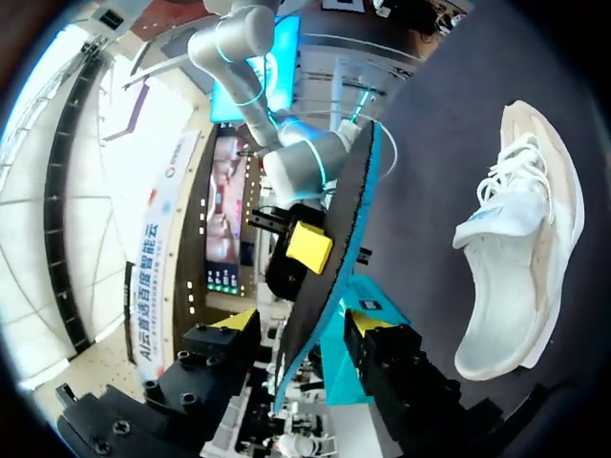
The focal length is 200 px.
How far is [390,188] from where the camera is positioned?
0.583 meters

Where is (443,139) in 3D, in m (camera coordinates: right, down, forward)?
(0.281, -0.189, 0.301)

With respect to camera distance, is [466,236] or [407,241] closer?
[466,236]

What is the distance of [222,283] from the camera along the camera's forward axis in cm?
685.3

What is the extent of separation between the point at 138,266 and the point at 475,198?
760.2 centimetres

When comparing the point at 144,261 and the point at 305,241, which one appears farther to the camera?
the point at 144,261

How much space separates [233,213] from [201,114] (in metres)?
3.666

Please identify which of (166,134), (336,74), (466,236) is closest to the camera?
(466,236)

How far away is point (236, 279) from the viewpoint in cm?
689.7

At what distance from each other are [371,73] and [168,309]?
7.631m

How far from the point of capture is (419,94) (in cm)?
35.8

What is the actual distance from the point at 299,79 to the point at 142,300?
762.4 centimetres

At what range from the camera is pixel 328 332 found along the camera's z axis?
76.7 centimetres

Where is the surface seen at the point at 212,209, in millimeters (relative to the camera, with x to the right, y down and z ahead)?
(-3154, -846, 6476)

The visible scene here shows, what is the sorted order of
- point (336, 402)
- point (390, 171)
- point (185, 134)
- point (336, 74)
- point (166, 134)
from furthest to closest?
1. point (185, 134)
2. point (166, 134)
3. point (336, 74)
4. point (390, 171)
5. point (336, 402)

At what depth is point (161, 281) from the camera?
519.8 centimetres

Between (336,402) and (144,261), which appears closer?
(336,402)

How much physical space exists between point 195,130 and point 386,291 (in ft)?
23.154

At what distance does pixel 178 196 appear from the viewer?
17.585 ft

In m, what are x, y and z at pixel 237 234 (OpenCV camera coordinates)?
(-2.278, 0.014, 6.702)

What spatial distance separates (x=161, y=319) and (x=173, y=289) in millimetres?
1198

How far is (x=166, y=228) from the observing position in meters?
5.291

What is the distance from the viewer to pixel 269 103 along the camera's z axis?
1.254m
